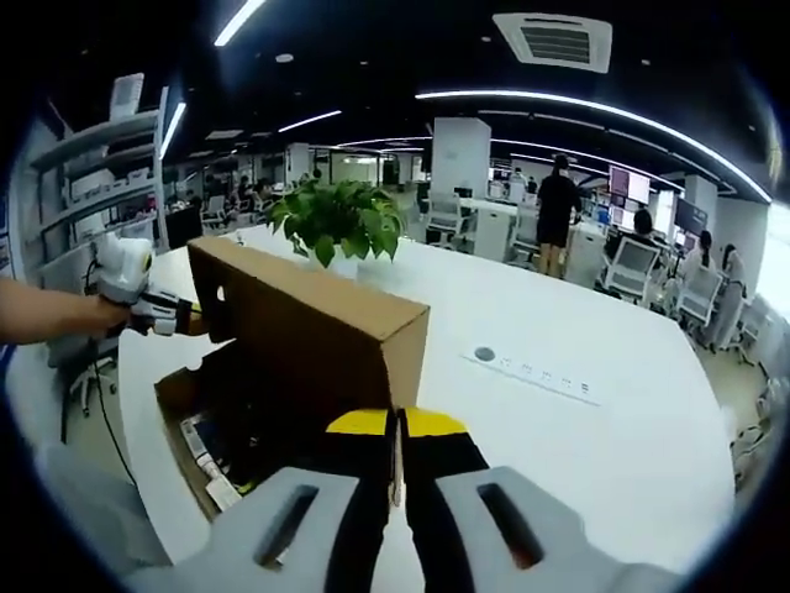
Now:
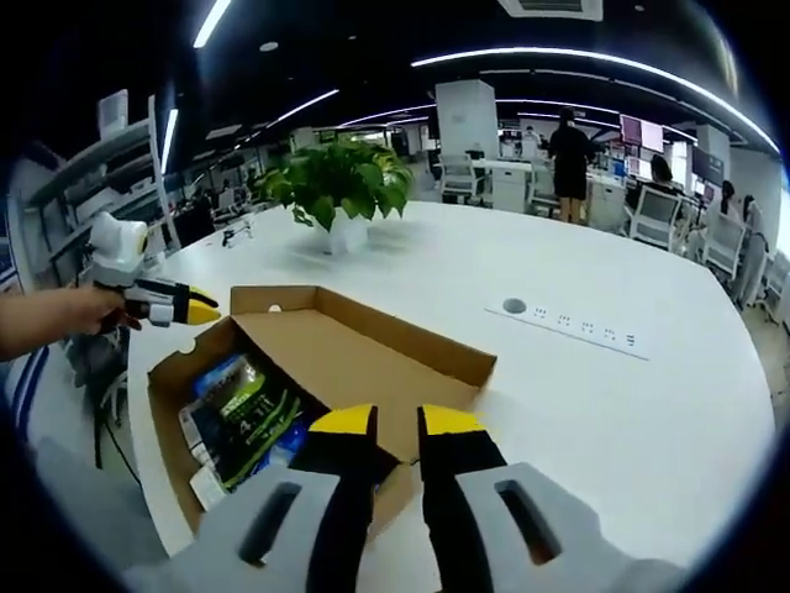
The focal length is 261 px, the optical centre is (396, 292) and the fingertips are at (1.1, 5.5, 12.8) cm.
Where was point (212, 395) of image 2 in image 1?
[217, 411]
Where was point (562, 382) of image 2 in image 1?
[519, 421]
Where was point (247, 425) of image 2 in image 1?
[255, 440]
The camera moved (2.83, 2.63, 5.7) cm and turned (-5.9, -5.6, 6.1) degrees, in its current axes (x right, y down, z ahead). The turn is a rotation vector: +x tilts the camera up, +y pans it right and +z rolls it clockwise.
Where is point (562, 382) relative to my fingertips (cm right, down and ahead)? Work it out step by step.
Match in image 1: (519, 421)
Lens distortion: too large to triangulate
Estimated depth ≈ 25.4 cm
Right of the camera ≈ 20.1 cm
Down from the camera ≈ 10.9 cm
Offset = (right, down, depth) − fingertips = (20.1, 10.9, 25.4) − (1.1, 5.5, 12.8) = (19.0, 5.4, 12.6) cm
Between the fingers? no
